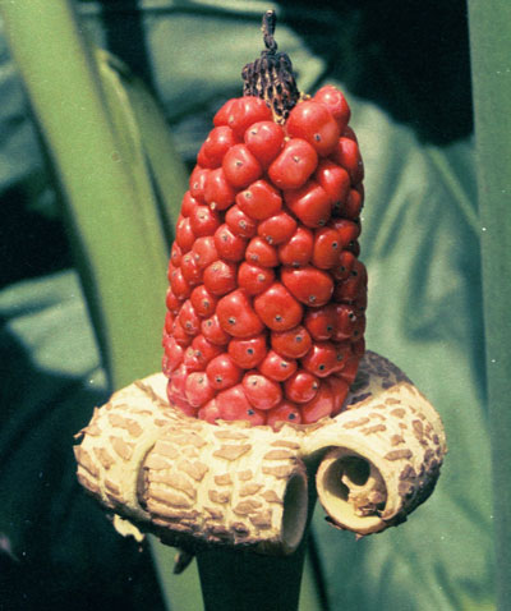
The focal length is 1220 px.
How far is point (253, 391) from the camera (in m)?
0.271
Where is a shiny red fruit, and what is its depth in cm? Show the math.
Position in the image: (314, 127)
Edges: (294, 108), (335, 146)
Apparent size = sqrt((335 - 294)^2 + (146 - 108)^2) = 56 px
Real size: about 1.2 cm
Distance = focal length * real size / apparent size = 1220 * 1.2 / 56 = 26.1 cm
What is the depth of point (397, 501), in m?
0.263
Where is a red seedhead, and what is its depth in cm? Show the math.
Position in the image: (270, 260)
Edges: (254, 425), (266, 22)
Apparent size = sqrt((266 - 254)^2 + (425 - 22)^2) = 403 px
Real size: about 8.8 cm
Distance = focal length * real size / apparent size = 1220 * 8.8 / 403 = 26.6 cm
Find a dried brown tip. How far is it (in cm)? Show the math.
Position in the image: (272, 74)
Edges: (265, 13), (279, 122)
Apparent size = sqrt((279 - 265)^2 + (122 - 13)^2) = 110 px
Real size: about 2.4 cm
Distance = focal length * real size / apparent size = 1220 * 2.4 / 110 = 26.6 cm
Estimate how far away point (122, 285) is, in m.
0.325
